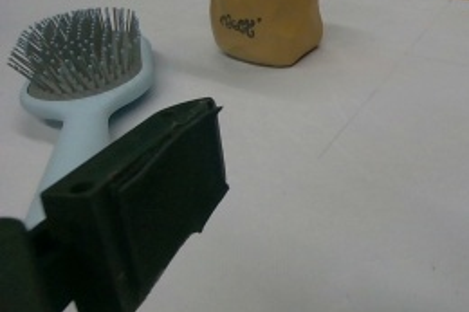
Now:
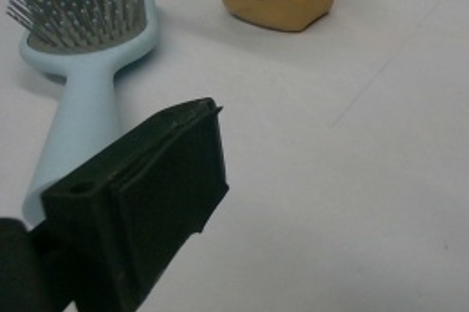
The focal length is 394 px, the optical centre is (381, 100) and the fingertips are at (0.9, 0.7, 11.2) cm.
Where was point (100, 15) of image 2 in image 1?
[96, 61]
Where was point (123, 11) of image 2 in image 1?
[118, 56]
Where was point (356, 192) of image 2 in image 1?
[344, 218]
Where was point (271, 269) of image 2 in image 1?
[259, 299]
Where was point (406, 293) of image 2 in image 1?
out of view
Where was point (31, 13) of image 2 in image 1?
[31, 63]
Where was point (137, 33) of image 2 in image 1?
[132, 76]
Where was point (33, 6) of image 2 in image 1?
[33, 56]
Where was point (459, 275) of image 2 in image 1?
[447, 295]
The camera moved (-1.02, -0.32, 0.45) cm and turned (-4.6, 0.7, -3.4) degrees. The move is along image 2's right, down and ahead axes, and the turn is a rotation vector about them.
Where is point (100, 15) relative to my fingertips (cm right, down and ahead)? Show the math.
Same point in image 1: (96, 61)
Lens distortion: small, but there's too little parallax to triangulate reliably
Depth by eye ≈ 22.7 cm
Right of the camera ≈ -16.4 cm
Down from the camera ≈ -5.0 cm
From the fingertips = (right, down, depth) − fingertips = (-16.4, -5.0, 22.7) − (0.9, 0.7, 11.2) = (-17.3, -5.7, 11.5) cm
Is that point where the fingertips would close? no
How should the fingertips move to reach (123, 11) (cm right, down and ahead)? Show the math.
Same point in image 1: (118, 56)
Lens distortion: small
Corrected for the turn = (118, 56) rotated by (4.6, -0.7, 3.4) degrees = (111, 7)
Shift in x = 111 − 123 = -12 px
Pixels from centre = 111 − 381 = -270 px
Depth = (focal length × move right − pixels from centre × move ahead) / shift = (394 × (-1.02) − (-270) × 0.45) / (-12) = (-401.88 − (-121.5)) / (-12) = -280.38 / (-12) = 23.4 cm
Right of the camera ≈ -15.6 cm
Down from the camera ≈ -5.3 cm
From the fingertips = (right, down, depth) − fingertips = (-15.6, -5.3, 23.4) − (0.9, 0.7, 11.2) = (-16.5, -6.0, 12.2) cm
Is that point where the fingertips would close? no
